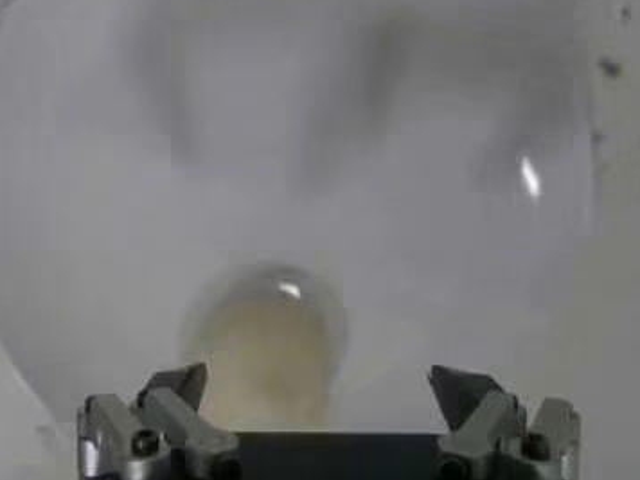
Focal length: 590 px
1. Which is further off, the point at (263, 423) or the point at (374, 477)? Answer in a sentence.
The point at (263, 423) is deeper.
2. which is nearer, the point at (0, 159) or the bun located at (265, 338)
Answer in a sentence.
It looks like the point at (0, 159) is nearer.
3. From this vantage point, how far off is the point at (29, 168)? Round it. Answer in a sentence.
The depth is 11 in.
4. Please report the distance between the lens and the point at (259, 87). Round it. Tell me briefly.
Around 12 in.
